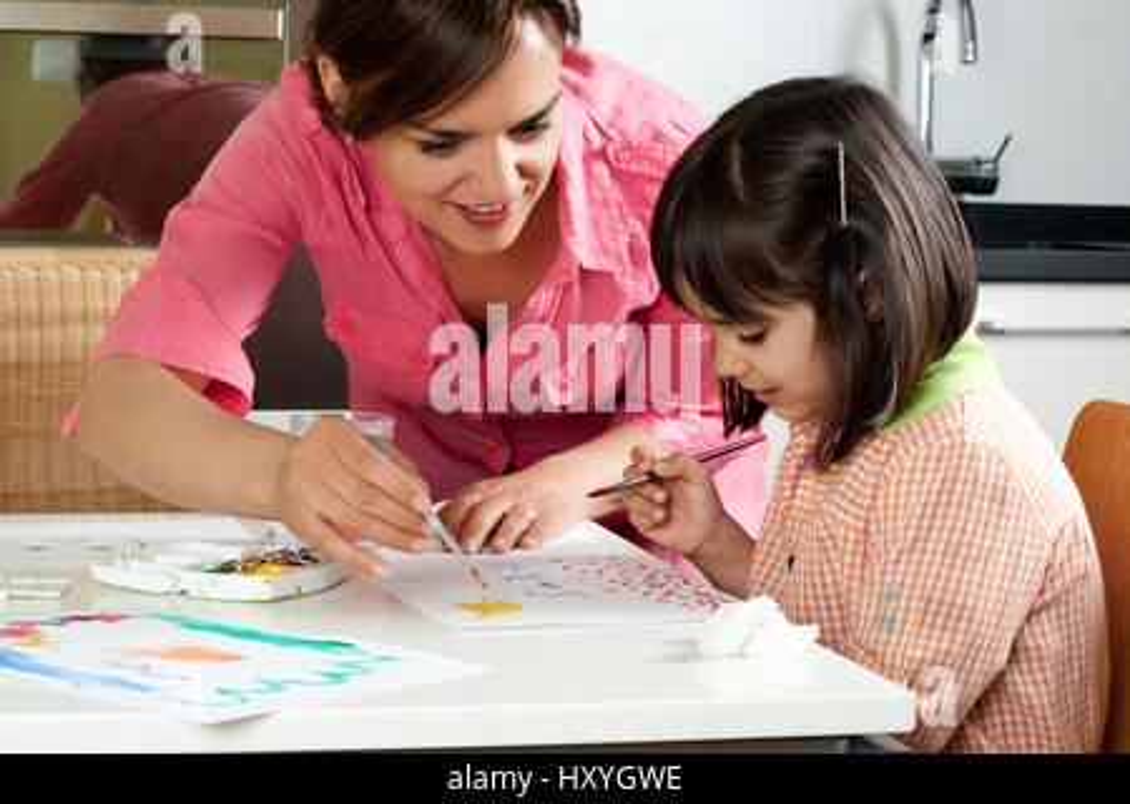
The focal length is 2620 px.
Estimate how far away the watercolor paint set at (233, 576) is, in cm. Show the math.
Edge pixels: (90, 568), (345, 576)
Physical size ≈ 15.8 cm
Size in the image = √((345 − 90)² + (576 − 568)²) = 255 px
Distance from the camera = focal length × physical size ÷ size in the image = 2620 × 15.8 ÷ 255 = 162.3 cm
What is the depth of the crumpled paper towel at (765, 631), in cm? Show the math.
Edge pixels: (700, 630), (818, 628)
Physical size ≈ 6.5 cm
Size in the image = √((818 − 700)² + (630 − 628)²) = 118 px
Distance from the camera = focal length × physical size ÷ size in the image = 2620 × 6.5 ÷ 118 = 144.3 cm
